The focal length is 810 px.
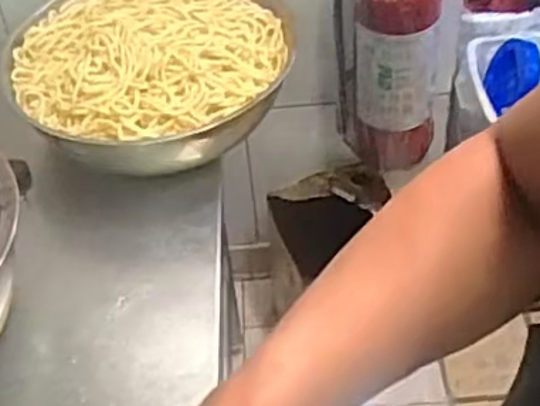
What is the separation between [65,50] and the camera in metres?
0.976

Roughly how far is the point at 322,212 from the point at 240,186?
7.66 inches

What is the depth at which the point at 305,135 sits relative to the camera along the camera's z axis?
155.6cm

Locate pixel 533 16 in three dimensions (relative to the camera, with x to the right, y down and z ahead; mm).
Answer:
(520, -369, 1603)

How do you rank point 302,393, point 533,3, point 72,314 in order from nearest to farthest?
point 302,393 → point 72,314 → point 533,3

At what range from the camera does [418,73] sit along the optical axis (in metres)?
1.326

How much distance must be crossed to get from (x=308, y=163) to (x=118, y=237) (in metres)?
0.699

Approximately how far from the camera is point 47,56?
983mm

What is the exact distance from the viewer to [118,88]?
3.002 ft

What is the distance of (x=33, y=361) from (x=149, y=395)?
0.124m

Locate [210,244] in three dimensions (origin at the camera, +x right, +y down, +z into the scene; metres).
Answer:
(-0.066, 0.045, 0.891)

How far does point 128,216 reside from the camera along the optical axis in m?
0.990

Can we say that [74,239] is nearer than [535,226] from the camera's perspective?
No

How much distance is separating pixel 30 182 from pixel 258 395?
632mm

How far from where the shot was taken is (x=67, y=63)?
955 millimetres

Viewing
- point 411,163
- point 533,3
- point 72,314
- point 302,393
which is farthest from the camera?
point 533,3

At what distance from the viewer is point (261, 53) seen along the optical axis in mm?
995

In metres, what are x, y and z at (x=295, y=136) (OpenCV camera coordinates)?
(0.048, -0.127, 1.551)

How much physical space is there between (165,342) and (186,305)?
0.148ft

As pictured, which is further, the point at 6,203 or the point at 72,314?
the point at 72,314

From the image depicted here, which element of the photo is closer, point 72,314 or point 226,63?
point 72,314

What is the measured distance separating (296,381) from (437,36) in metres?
0.941

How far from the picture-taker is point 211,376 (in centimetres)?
80.7
